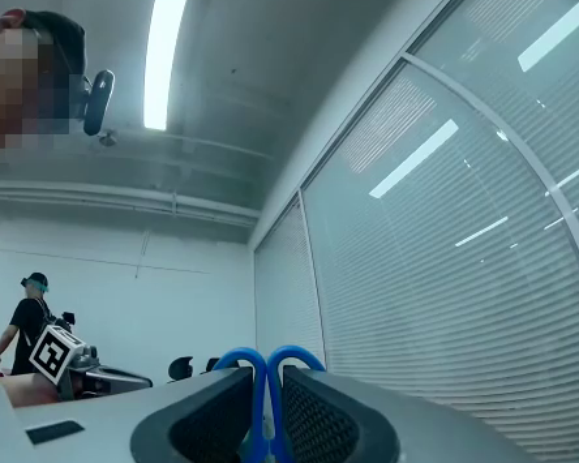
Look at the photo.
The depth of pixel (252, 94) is 2.02 m.
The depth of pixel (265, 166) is 2.51 m.
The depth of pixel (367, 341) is 0.75 m.
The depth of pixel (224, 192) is 2.71 m.
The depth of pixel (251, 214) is 2.36 m.
